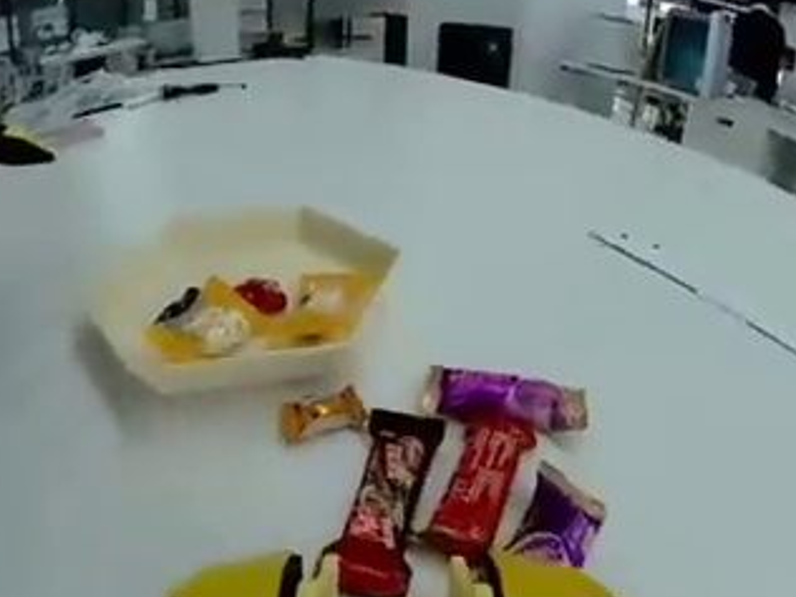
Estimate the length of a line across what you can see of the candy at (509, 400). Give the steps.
Physical span ≈ 8.7 cm
Edge pixels: (427, 388), (586, 412)
Apparent span = sqrt((586 - 427)^2 + (412 - 388)^2) = 161 px
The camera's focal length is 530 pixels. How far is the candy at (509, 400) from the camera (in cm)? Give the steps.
Distance = focal length * physical span / apparent span = 530 * 8.7 / 161 = 28.6 cm
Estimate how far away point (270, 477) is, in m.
0.240
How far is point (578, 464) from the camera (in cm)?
25.4
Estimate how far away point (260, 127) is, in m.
0.802
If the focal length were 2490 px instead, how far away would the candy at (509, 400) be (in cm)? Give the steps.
Distance = focal length * physical span / apparent span = 2490 * 8.7 / 161 = 134.6 cm
